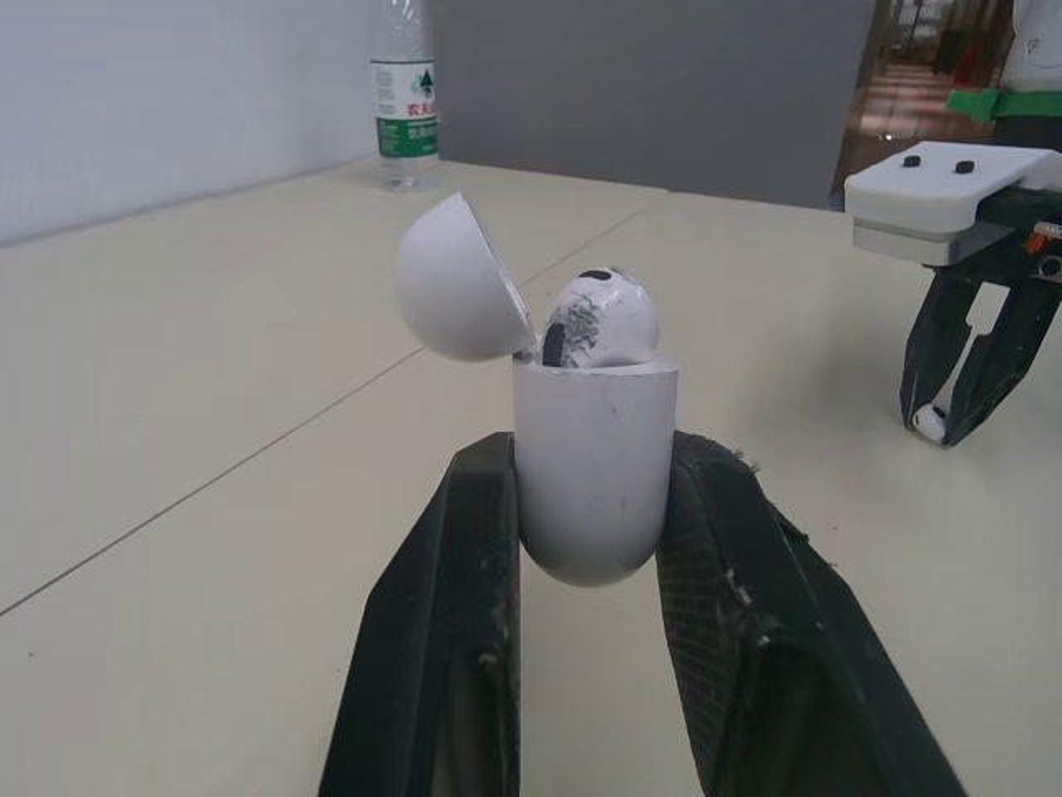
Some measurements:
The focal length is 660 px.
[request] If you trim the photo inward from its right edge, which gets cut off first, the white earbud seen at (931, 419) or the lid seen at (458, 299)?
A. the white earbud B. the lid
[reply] A
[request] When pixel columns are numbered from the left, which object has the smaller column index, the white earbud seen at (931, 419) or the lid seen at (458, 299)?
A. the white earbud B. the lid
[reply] B
